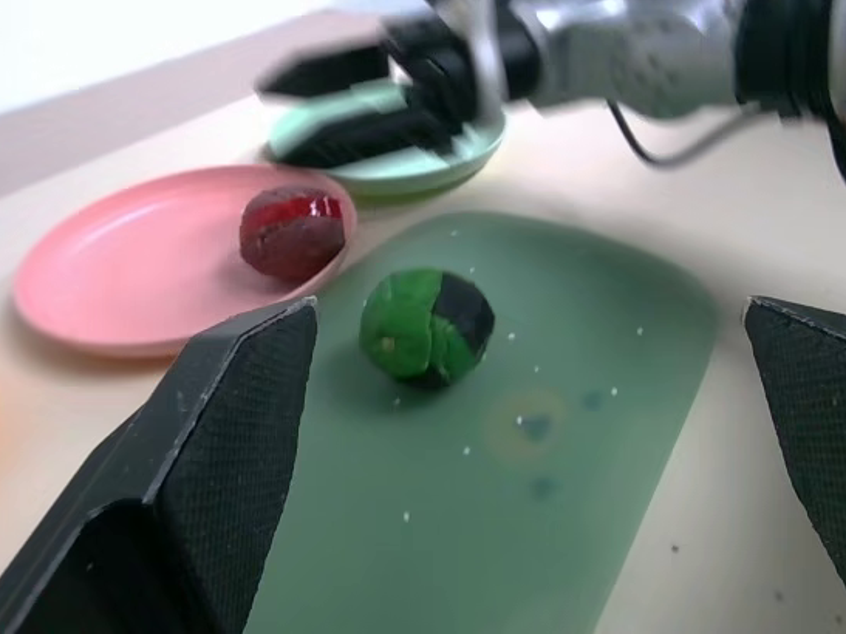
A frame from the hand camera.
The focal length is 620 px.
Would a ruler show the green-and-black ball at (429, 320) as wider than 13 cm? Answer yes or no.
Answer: No
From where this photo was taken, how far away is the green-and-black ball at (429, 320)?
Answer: 25.6 cm
